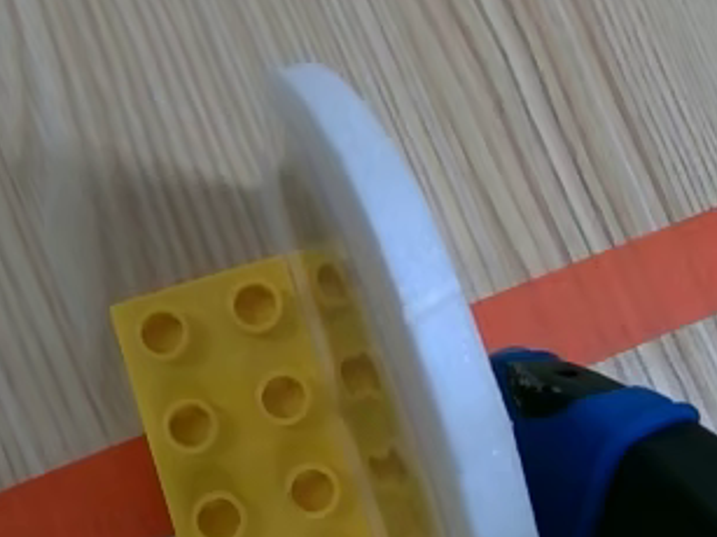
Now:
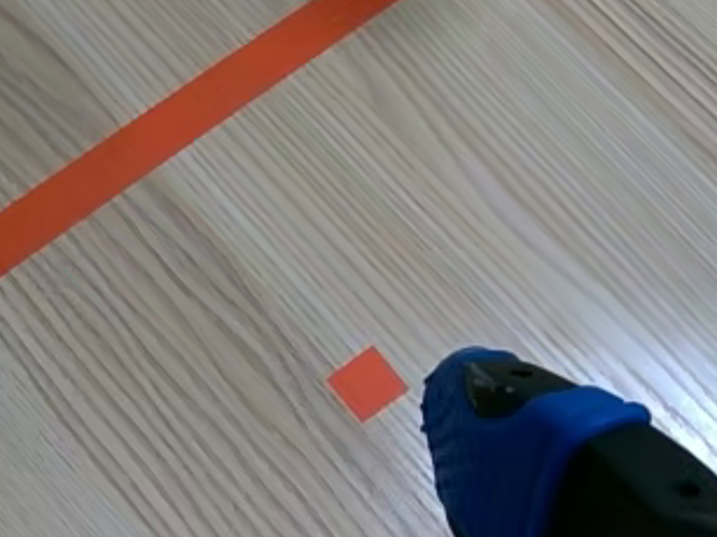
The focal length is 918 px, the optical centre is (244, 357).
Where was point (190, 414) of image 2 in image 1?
out of view
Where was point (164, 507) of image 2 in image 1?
out of view
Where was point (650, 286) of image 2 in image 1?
out of view
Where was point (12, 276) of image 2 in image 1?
out of view
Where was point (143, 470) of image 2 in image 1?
out of view
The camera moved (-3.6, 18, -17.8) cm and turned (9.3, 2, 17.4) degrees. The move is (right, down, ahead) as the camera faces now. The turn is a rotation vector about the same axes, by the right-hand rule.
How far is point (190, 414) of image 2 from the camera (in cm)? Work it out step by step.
Same point in image 1: out of view, so can't triangulate
Depth ≈ 30.2 cm
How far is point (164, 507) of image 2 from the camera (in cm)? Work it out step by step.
Same point in image 1: out of view, so can't triangulate
Depth ≈ 29.3 cm
